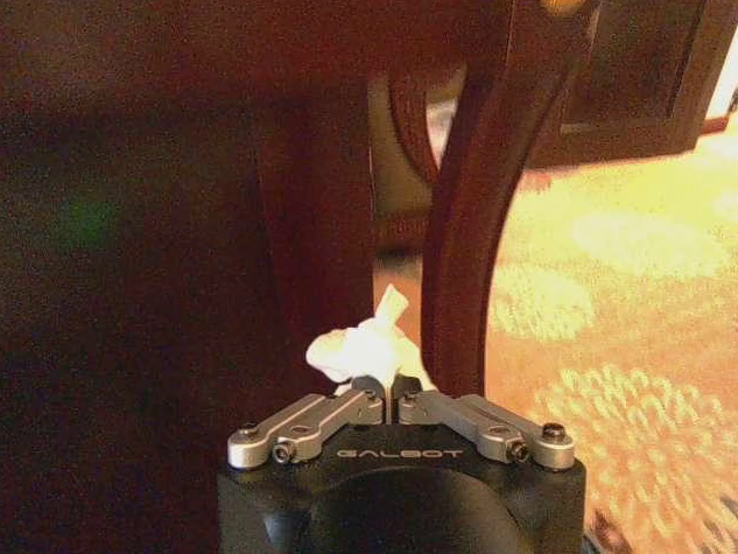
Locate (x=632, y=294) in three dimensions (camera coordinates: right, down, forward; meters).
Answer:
(0.686, 0.046, 1.188)

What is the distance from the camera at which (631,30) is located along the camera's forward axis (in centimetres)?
176.2

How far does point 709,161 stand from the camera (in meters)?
2.033

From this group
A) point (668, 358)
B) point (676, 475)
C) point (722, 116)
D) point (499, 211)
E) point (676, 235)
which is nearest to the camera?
point (499, 211)

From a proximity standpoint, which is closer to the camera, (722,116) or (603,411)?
(603,411)

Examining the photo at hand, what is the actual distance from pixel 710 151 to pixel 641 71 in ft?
2.060

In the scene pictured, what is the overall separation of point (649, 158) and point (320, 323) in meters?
1.961

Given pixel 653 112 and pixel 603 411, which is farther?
pixel 653 112

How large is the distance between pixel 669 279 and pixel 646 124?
107.1cm

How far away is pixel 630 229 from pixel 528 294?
22.52 inches

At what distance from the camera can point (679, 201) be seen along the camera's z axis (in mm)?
1686

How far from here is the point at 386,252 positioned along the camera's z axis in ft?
4.588

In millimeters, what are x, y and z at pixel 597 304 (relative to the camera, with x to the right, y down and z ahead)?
(576, 71, 1151)

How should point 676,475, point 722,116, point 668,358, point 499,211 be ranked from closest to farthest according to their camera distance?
point 499,211 < point 676,475 < point 668,358 < point 722,116

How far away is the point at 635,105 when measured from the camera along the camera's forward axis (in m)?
1.932

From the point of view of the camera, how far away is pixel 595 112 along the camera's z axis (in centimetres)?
191.0

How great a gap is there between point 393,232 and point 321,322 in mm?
504

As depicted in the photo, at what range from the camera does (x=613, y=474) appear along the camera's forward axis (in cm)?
75.7

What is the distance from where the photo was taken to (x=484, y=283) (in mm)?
462

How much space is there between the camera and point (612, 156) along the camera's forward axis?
2.026m

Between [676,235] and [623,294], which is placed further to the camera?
[676,235]

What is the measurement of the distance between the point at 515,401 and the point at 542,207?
97.5cm

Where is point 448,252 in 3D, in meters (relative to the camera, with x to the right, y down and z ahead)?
(0.075, -0.023, 0.430)
